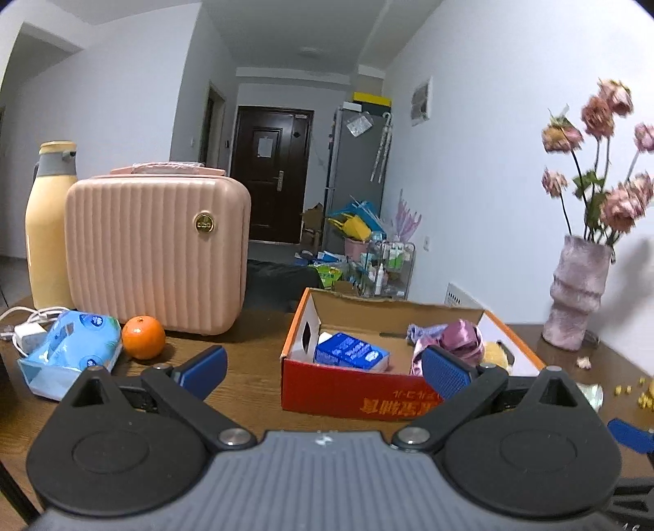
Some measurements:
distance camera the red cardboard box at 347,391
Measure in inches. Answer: 11.7in
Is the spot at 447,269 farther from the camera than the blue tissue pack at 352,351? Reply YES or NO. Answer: YES
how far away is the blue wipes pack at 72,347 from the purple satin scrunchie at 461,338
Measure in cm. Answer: 44.7cm
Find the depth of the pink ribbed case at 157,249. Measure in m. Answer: 0.375m
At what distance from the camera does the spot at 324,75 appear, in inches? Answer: 150.4in
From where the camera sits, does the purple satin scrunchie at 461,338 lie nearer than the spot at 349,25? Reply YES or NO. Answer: YES
